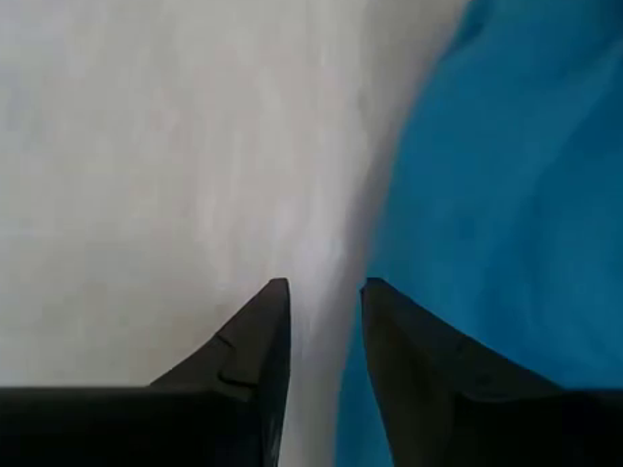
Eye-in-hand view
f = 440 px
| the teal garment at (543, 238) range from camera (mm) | 166 |
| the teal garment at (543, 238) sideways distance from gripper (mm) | right 89 |
